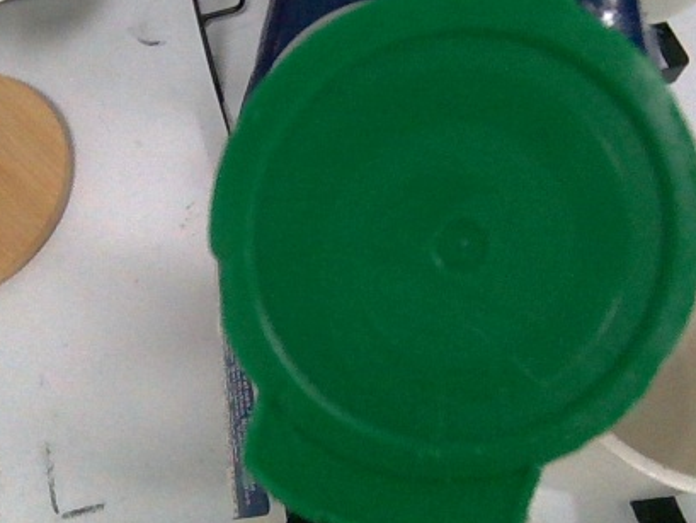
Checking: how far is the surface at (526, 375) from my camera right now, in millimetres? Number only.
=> 55
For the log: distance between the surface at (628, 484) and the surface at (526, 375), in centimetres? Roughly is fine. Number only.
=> 19
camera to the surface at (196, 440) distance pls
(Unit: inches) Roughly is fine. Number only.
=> 10
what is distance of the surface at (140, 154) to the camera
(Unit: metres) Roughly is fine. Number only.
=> 0.32
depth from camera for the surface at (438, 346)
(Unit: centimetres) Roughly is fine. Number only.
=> 6
